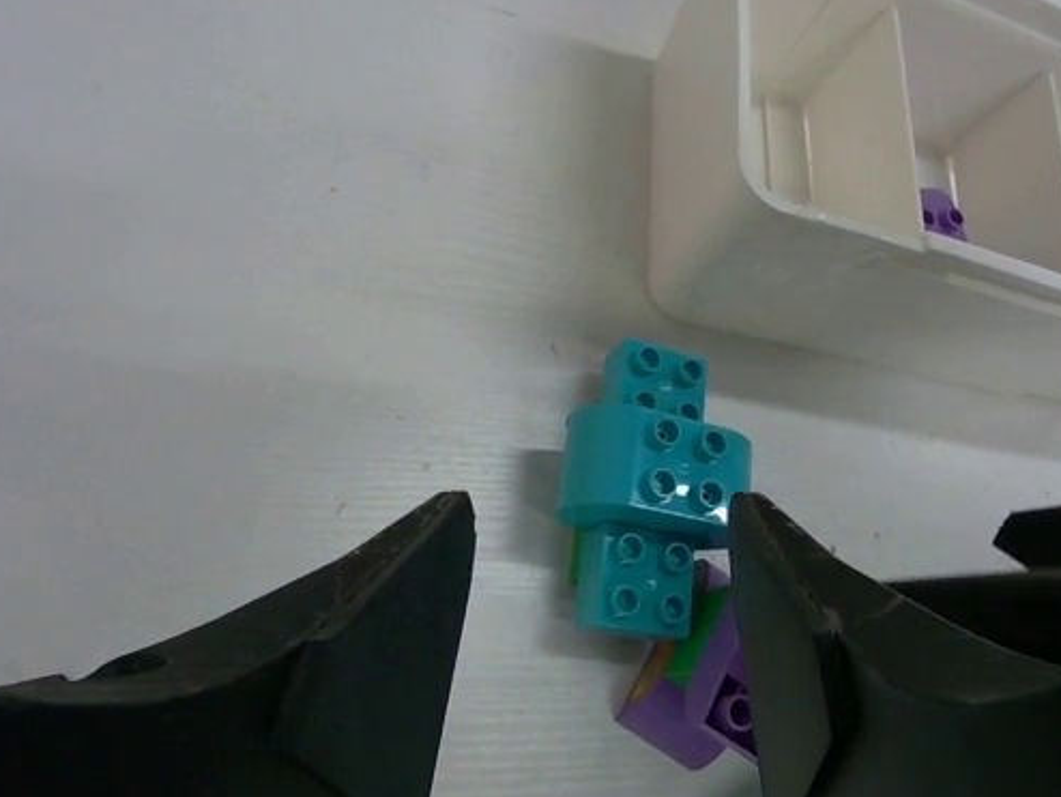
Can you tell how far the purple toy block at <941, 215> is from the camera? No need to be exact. 34 cm
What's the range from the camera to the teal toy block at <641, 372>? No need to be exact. 28 cm
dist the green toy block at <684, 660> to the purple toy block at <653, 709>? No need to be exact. 2 cm
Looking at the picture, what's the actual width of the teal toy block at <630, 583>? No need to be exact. 4 cm
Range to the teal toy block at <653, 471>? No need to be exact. 24 cm
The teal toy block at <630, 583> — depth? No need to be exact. 25 cm
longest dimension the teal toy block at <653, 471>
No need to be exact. 6 cm
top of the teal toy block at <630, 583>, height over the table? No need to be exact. 3 cm
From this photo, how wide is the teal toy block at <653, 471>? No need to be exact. 3 cm
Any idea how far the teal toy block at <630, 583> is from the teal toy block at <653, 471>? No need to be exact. 4 cm
